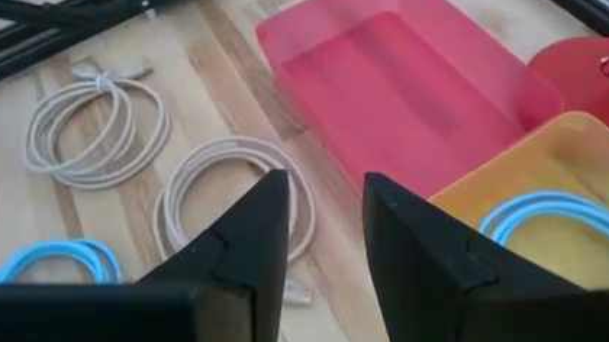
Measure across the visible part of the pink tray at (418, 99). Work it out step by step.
Physical span: about 19.2 cm
Opposite edges: (315, 130), (475, 25)
Apparent span = sqrt((475 - 315)^2 + (130 - 25)^2) = 191 px
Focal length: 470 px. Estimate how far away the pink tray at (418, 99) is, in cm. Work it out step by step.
Depth = focal length * physical span / apparent span = 470 * 19.2 / 191 = 47.2 cm
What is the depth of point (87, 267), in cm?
45.0
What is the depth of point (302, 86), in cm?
53.4
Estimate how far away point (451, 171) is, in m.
0.449
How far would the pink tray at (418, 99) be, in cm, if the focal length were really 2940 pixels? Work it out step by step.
Depth = focal length * physical span / apparent span = 2940 * 19.2 / 191 = 295.5 cm
